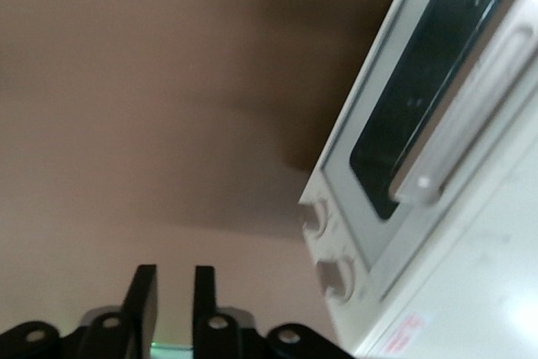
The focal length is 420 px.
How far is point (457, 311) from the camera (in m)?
0.295
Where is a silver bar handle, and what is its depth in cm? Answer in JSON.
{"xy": [520, 28], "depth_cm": 20.2}
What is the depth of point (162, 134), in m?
0.441
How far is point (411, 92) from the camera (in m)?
0.378
